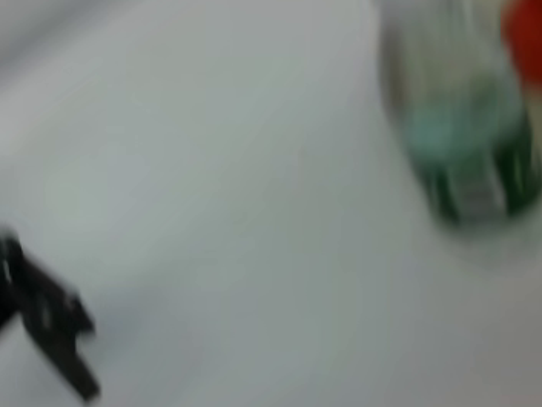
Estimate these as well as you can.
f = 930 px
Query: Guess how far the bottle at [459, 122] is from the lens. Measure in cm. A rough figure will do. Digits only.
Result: 42
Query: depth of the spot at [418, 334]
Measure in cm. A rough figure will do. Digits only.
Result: 48
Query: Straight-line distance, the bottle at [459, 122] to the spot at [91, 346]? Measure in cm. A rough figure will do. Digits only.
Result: 27
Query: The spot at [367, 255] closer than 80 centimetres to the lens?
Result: Yes
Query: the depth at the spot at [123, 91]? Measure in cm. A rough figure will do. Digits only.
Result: 78
